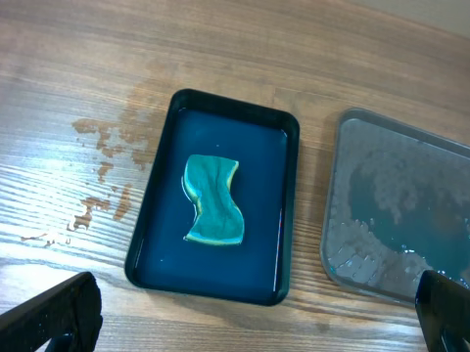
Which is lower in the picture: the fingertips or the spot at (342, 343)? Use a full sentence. In the picture, the spot at (342, 343) appears lower than the fingertips.
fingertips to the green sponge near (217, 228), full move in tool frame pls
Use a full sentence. The hand-frame displacement from the fingertips to the green sponge near (217, 228) is 5.0 centimeters to the left, 15.1 centimeters down and 24.4 centimeters forward.
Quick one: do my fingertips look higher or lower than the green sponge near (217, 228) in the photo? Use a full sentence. The fingertips are lower in the photo.
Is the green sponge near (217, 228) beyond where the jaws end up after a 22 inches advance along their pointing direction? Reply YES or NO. NO.
